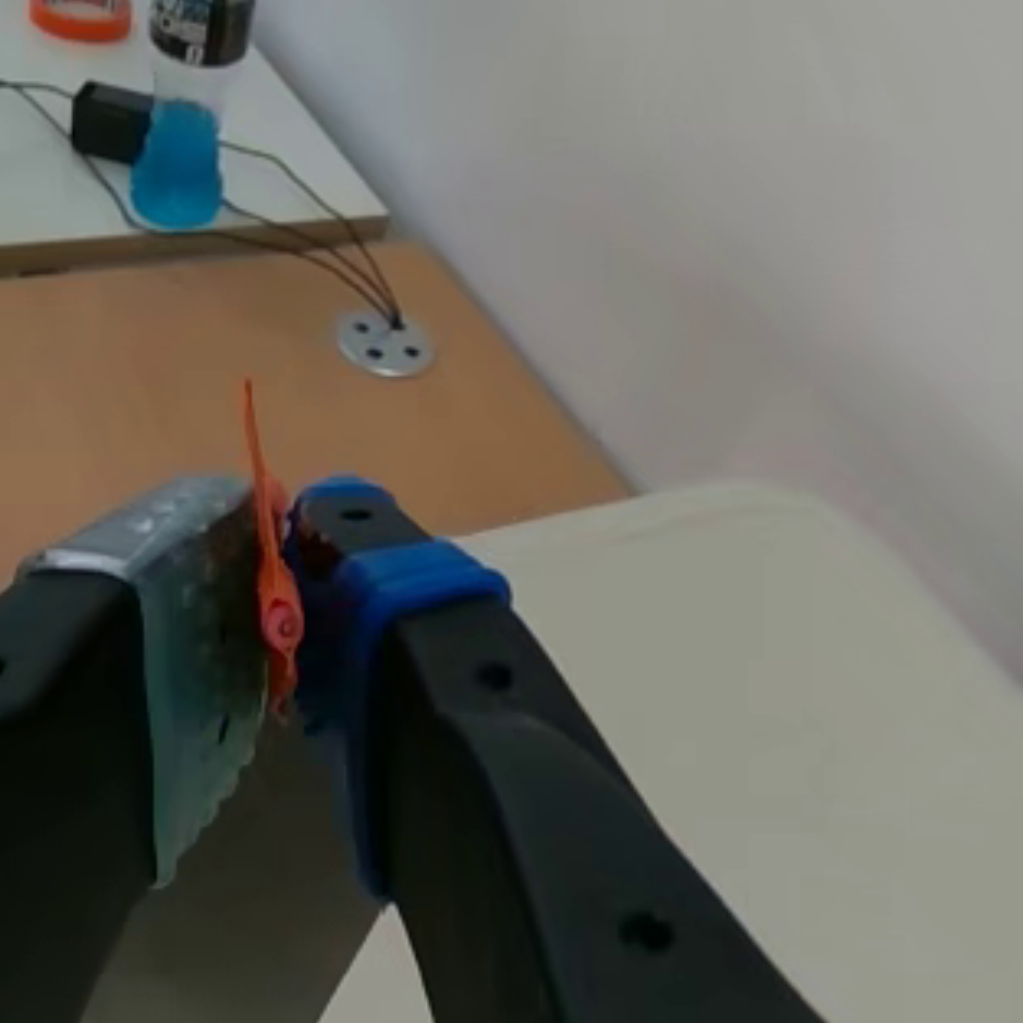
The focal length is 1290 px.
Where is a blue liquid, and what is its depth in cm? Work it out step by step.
Location: (174, 184)
Edges: (176, 102), (176, 227)
Apparent size = 227 - 102 = 125 px
Real size ~ 9.0 cm
Depth = focal length * real size / apparent size = 1290 * 9.0 / 125 = 92.9 cm
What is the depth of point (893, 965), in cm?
41.3
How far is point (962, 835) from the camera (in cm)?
45.9
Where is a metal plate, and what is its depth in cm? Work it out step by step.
Location: (393, 354)
Edges: (338, 336), (431, 354)
Apparent size = sqrt((431 - 338)**2 + (354 - 336)**2) = 95 px
Real size ~ 7.0 cm
Depth = focal length * real size / apparent size = 1290 * 7.0 / 95 = 95.1 cm
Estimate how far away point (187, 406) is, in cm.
86.4
